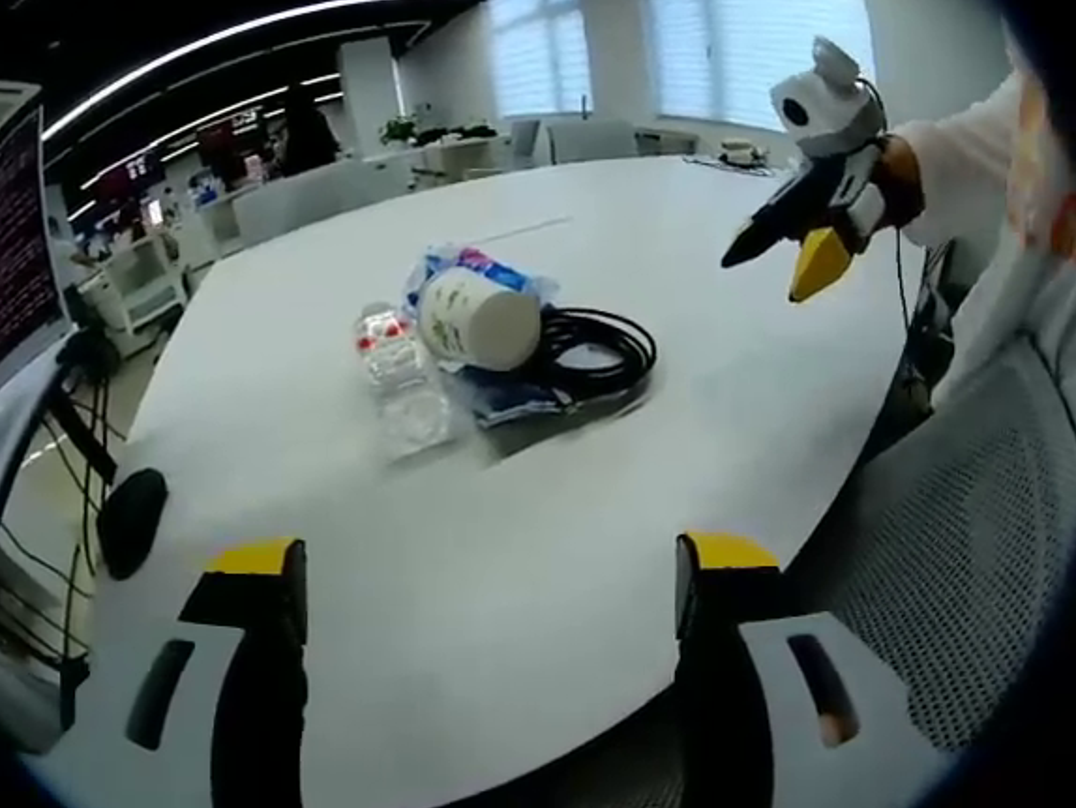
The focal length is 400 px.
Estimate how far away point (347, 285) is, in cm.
54.3
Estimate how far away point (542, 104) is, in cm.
339.5
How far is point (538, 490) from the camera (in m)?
0.231
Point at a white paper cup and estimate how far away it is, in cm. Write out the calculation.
Location: (477, 323)
Edges: (469, 364), (489, 280)
Apparent size = sqrt((489 - 469)^2 + (364 - 280)^2) = 86 px
True size: about 5.6 cm
Depth = focal length * true size / apparent size = 400 * 5.6 / 86 = 26.0 cm
